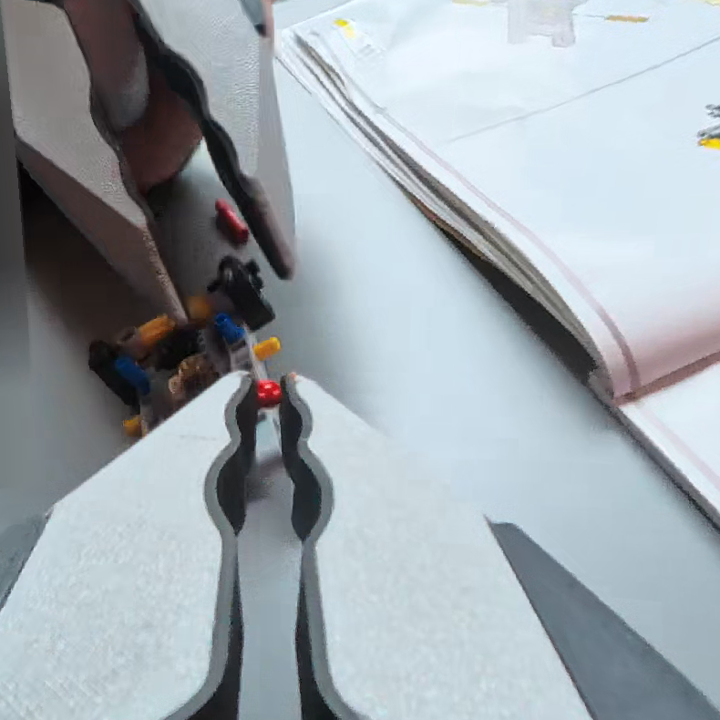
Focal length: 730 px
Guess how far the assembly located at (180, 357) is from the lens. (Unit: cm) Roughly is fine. The z-distance from the camera to the assembly located at (180, 357) is 23 cm.
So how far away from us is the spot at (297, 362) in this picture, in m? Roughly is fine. From the lens, the spot at (297, 362) is about 0.23 m away.
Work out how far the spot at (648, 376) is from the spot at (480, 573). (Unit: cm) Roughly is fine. From the spot at (648, 376) to the spot at (480, 573) it is 12 cm.
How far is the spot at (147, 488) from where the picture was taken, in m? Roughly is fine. The distance between the lens and the spot at (147, 488) is 0.10 m.
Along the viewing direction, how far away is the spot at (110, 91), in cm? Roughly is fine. Measured from the camera, the spot at (110, 91) is 24 cm away.
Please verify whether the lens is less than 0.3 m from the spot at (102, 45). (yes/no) yes
